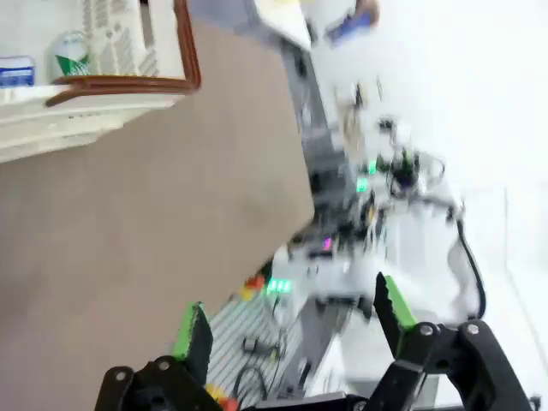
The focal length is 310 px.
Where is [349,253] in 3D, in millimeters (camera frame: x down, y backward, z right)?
(426, -3042, 758)

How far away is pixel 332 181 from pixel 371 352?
222.7 centimetres

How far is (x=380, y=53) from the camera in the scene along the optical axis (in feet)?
11.751

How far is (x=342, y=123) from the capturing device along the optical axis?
8.153ft

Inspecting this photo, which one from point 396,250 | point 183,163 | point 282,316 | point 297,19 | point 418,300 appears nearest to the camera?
point 183,163

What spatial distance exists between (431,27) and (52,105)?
4.260 metres

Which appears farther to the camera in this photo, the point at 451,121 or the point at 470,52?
the point at 451,121

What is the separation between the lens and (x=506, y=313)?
9.750 ft

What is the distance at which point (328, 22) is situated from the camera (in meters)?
3.720

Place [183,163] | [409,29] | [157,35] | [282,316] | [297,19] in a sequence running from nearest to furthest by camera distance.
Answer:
[157,35]
[183,163]
[282,316]
[297,19]
[409,29]

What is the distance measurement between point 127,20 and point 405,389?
40.9 centimetres

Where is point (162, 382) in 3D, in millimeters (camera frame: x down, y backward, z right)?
(54, -83, -36)

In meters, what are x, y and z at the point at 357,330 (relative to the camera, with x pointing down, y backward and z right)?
(1.618, -3.890, 1.124)

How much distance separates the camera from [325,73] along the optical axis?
13.447 feet

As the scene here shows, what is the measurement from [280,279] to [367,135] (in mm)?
3192

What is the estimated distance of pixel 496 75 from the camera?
293.5cm

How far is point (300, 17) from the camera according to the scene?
136.6cm

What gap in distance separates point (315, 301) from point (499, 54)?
3917 mm

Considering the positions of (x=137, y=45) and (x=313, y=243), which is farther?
(x=313, y=243)

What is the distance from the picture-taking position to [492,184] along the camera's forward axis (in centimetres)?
352.0

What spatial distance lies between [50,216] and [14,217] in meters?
0.050

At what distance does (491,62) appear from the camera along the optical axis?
113.82 inches

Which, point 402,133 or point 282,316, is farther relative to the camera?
point 402,133
